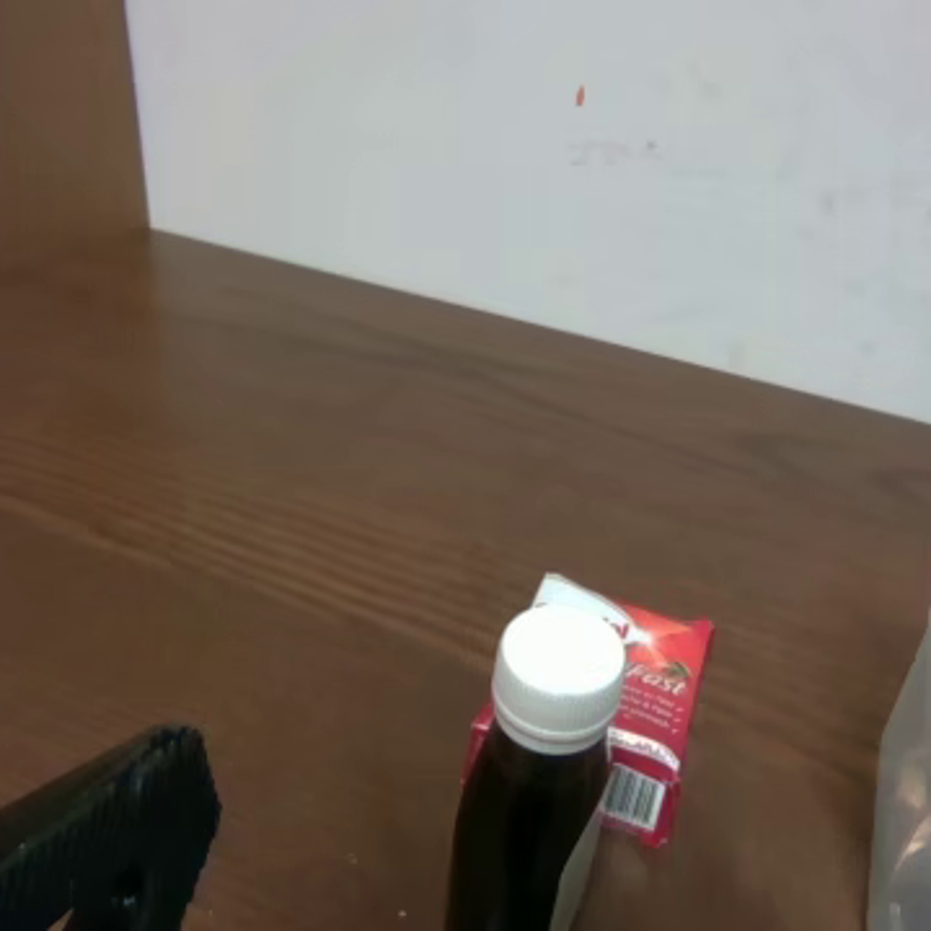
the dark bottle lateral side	left
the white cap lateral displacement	0.7 cm left
